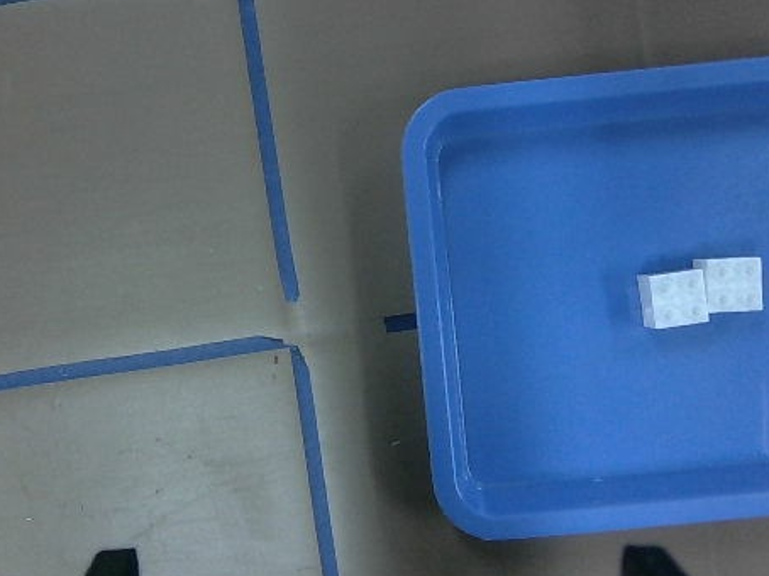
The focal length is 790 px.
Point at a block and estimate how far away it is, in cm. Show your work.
Position in the image: (674, 297)
Edge pixels: (642, 303), (706, 295)
Size in pixels = √((706 - 642)² + (303 - 295)²) = 64 px
True size ≈ 3.6 cm
Depth = focal length × true size / size in pixels = 790 × 3.6 / 64 = 44.4 cm
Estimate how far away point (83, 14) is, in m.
0.495
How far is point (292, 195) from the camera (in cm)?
49.4
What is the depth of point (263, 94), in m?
0.493
